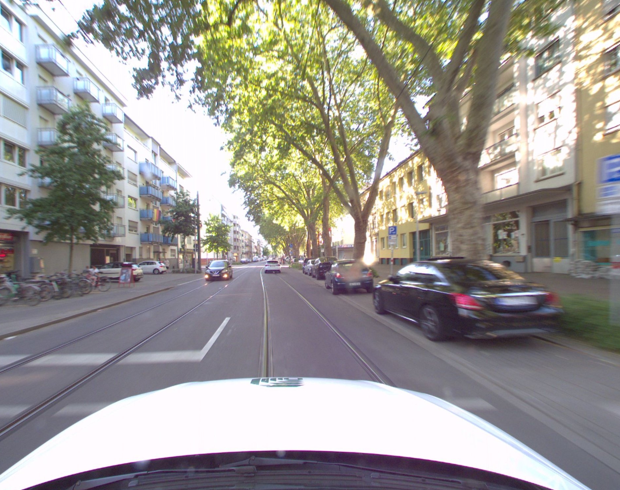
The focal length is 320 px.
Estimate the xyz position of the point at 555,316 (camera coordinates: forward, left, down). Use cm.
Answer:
(525, -364, 107)

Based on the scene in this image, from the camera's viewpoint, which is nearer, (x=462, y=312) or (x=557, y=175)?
(x=462, y=312)

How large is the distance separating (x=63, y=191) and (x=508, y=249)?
94.9 ft

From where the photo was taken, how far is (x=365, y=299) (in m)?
11.7

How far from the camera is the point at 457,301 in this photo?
17.7 ft

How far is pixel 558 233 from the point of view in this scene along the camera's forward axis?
19.9 metres

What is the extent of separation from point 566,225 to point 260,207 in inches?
1262

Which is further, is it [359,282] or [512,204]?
[512,204]

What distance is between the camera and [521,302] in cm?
529

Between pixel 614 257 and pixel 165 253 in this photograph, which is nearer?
pixel 614 257

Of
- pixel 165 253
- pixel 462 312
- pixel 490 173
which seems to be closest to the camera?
pixel 462 312

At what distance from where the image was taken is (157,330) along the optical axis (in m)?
6.83

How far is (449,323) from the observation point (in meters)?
5.39

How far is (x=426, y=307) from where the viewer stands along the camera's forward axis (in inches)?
242

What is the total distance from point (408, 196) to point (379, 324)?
3450 cm

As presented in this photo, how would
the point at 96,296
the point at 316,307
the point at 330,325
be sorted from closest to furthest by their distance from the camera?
the point at 330,325, the point at 316,307, the point at 96,296

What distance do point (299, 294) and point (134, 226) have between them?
1130 inches

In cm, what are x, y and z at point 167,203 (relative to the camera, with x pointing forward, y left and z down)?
(4220, 1984, -563)

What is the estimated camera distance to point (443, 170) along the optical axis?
9.40 meters

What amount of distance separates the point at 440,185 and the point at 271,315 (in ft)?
19.8

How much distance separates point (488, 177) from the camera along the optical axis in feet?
86.8

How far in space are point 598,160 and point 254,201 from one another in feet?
139

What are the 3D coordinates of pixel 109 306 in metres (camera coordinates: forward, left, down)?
(10.30, 7.01, 2.12)
